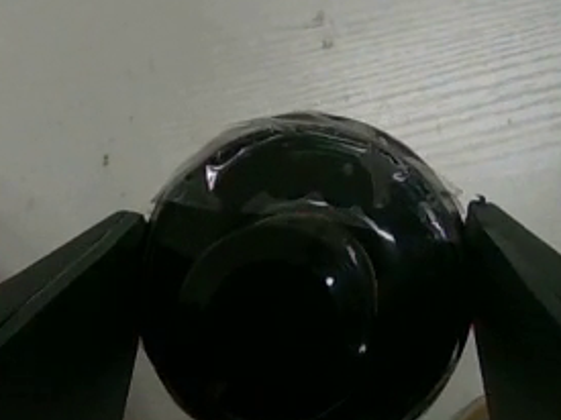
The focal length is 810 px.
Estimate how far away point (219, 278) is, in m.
0.119
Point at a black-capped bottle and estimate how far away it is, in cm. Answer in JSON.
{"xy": [304, 321], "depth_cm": 11.6}
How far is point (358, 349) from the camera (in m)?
0.117
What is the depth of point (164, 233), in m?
0.137
